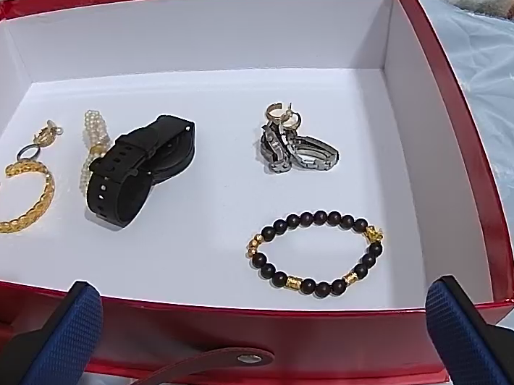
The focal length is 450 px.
Operator: Give me the depth of the black watch. (in cm)
Robot: about 26.7 centimetres
Operator: Give me the depth of the red box. (in cm)
Robot: about 15.5 centimetres
Operator: how wide the black watch is, in cm?
Robot: about 3.7 centimetres
